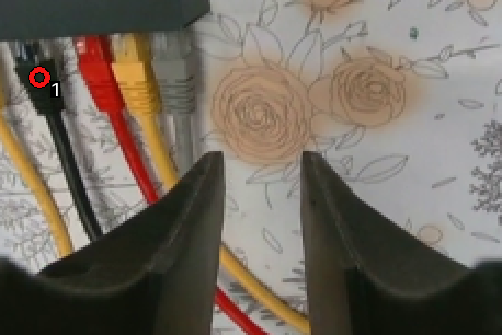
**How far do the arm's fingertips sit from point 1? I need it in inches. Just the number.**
4.3

